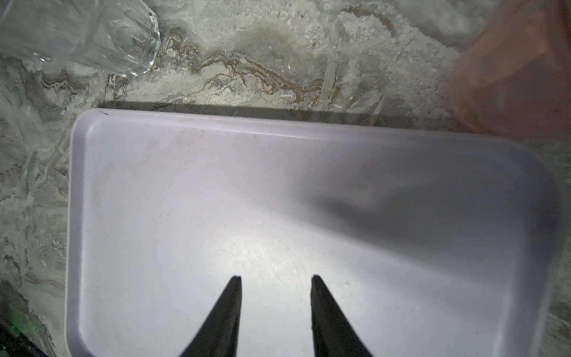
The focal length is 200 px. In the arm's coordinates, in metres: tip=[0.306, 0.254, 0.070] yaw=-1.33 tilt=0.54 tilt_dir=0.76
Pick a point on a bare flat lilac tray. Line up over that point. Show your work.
Bare flat lilac tray: at (185, 185)
Where the gripper would land: (300, 247)
Gap right in the picture ≈ -0.105 m
Gap up in the picture ≈ 0.042 m
Picture right, in the arm's axes = (cos(yaw), sin(yaw)) = (cos(-1.33), sin(-1.33)) = (0.238, -0.971)
Picture up, in the arm's axes = (-sin(yaw), cos(yaw)) = (0.971, 0.238)
Move = gap right × picture right + gap up × picture up = -0.105 × (0.238, -0.971) + 0.042 × (0.971, 0.238) = (0.016, 0.112) m
Target = tip + move = (0.306, 0.254) + (0.016, 0.112) = (0.322, 0.366) m
Length of the move = √(0.016² + 0.112²) = 0.113 m
Lined up before moving (within 0.02 m)? 0.113 ≥ 0.02, so no
